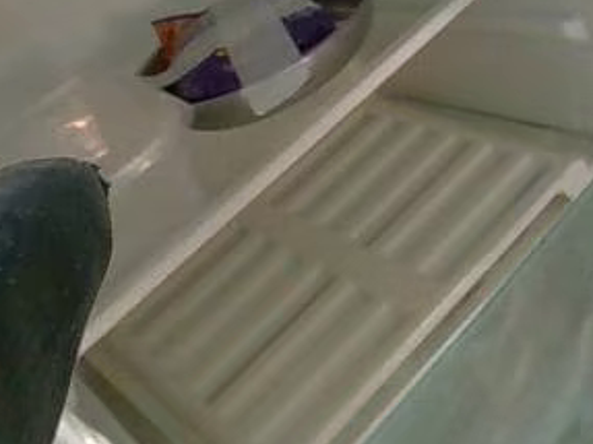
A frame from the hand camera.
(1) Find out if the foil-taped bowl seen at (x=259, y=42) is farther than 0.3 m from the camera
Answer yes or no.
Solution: yes
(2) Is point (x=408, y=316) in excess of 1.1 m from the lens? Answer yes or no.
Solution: no
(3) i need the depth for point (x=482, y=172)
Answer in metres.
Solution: 0.608 m or so.
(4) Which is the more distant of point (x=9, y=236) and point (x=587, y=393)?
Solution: Probably point (x=587, y=393).
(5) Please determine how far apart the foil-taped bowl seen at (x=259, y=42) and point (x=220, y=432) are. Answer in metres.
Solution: About 0.246 m, straight-line.
